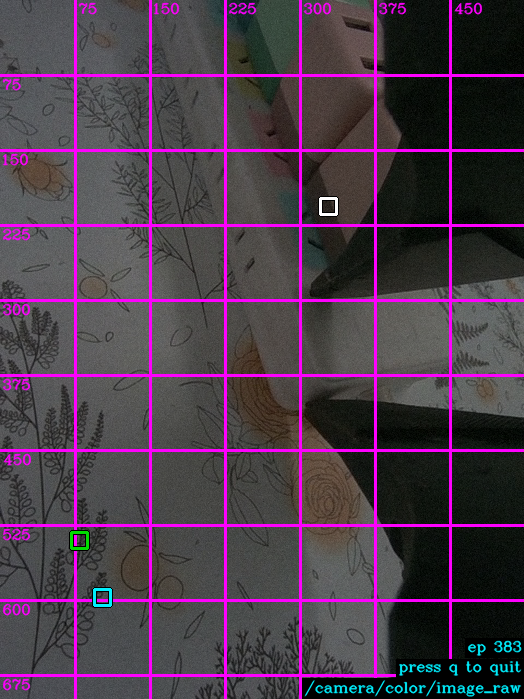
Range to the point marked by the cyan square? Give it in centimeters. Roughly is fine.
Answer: approx. 11 cm
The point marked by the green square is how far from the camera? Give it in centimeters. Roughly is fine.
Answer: approx. 12 cm
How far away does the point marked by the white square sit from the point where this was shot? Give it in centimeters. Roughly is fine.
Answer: approx. 15 cm
